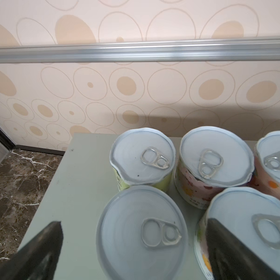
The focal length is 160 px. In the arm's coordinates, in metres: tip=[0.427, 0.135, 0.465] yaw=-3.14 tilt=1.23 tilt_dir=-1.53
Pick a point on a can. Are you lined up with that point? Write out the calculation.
Can: at (140, 233)
Going straight down, the gripper lands at: (137, 245)
Offset right in the image ~ 0.002 m
Offset up in the image ~ 0.008 m
Image right, in the arm's axes = (cos(yaw), sin(yaw)) = (cos(-3.14), sin(-3.14)) = (-1.000, -0.002)
Image up, in the arm's axes = (-sin(yaw), cos(yaw)) = (0.002, -1.000)
Move = offset right * image right + offset up * image up = 0.002 * (-1.000, -0.002) + 0.008 * (0.002, -1.000) = (-0.002, -0.008) m
New position = tip + move = (0.427, 0.135) + (-0.002, -0.008) = (0.425, 0.127) m
Distance to move = sqrt((-0.002)**2 + (-0.008)**2) = 0.008 m
Lined up (within 0.02 m)? 0.008 < 0.02, so yes
